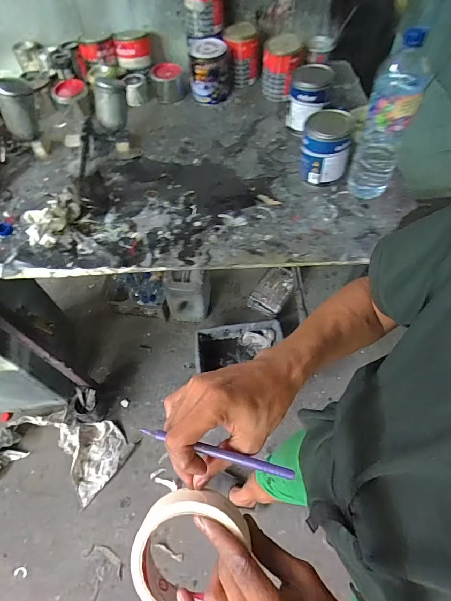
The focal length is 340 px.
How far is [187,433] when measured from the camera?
0.246 metres

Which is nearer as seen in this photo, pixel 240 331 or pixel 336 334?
pixel 336 334

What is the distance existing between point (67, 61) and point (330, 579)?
1.871m

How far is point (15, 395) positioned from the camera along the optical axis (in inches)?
53.18

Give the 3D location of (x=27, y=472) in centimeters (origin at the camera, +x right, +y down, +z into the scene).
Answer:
(-80.3, 69.4, 137.1)

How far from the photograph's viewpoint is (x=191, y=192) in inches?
32.65

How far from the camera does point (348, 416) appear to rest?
461 millimetres

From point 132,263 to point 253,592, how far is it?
0.594 meters

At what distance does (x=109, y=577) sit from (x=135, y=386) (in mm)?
682

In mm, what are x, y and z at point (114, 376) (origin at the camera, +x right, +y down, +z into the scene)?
(-519, 354, 1582)

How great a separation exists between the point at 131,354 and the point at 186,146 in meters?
1.031

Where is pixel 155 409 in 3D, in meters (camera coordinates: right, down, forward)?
(-0.307, 0.481, 1.498)

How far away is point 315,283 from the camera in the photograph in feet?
5.557

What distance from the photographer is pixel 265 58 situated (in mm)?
936

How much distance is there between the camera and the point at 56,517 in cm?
128.3

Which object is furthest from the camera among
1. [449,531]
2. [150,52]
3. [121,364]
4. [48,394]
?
[121,364]

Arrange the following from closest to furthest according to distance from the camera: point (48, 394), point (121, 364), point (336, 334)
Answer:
point (336, 334) → point (48, 394) → point (121, 364)

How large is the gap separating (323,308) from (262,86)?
2.978ft

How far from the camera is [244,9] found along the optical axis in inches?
40.13

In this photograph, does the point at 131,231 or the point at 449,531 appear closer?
the point at 449,531

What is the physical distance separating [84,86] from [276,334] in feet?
3.837

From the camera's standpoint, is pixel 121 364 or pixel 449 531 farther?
pixel 121 364

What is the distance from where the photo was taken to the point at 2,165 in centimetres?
90.3
